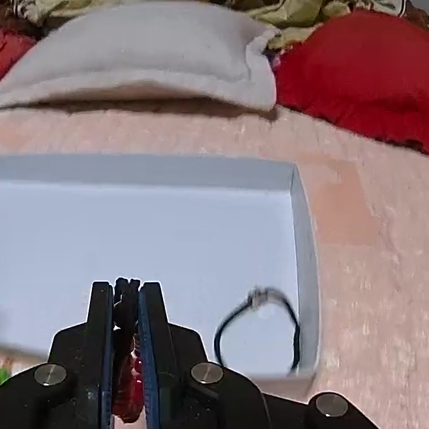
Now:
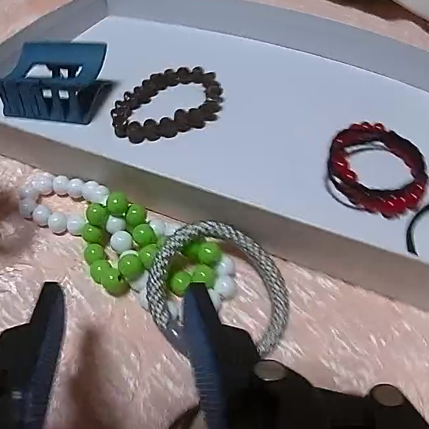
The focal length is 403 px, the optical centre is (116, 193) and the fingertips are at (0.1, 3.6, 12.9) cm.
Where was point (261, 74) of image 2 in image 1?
[105, 220]
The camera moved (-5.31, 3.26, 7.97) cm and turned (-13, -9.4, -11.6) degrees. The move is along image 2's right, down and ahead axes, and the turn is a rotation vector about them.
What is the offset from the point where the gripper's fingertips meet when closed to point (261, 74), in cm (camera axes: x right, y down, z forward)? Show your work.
In image 1: (105, 220)
Lens distortion: too large to triangulate
Depth by eye: about 26.2 cm
Right of the camera: about 10.2 cm
Down from the camera: about -8.4 cm
Offset = (right, down, depth) - fingertips = (10.2, -8.4, 26.2) - (0.1, 3.6, 12.9) = (10.1, -12.0, 13.3) cm
Would closing now pinch that exact spot? no
